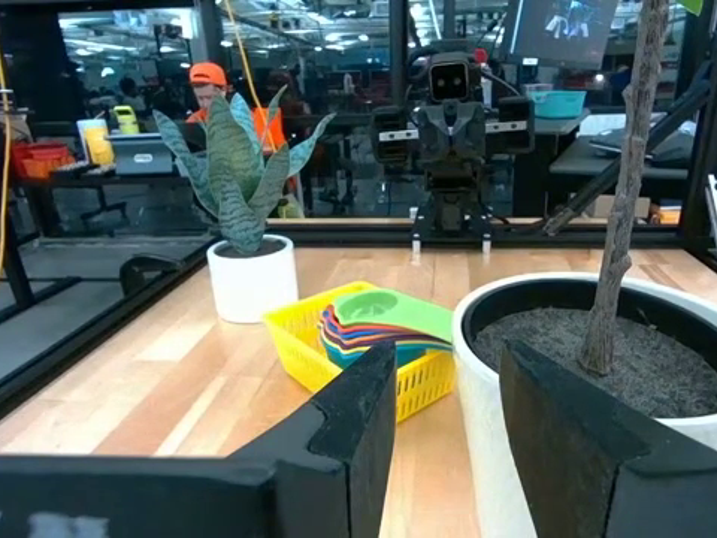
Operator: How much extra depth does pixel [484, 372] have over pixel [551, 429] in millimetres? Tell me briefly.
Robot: About 107 mm.
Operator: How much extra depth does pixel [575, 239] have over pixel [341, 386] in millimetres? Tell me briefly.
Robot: About 639 mm.
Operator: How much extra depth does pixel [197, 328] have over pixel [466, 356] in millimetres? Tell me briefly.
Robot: About 354 mm.
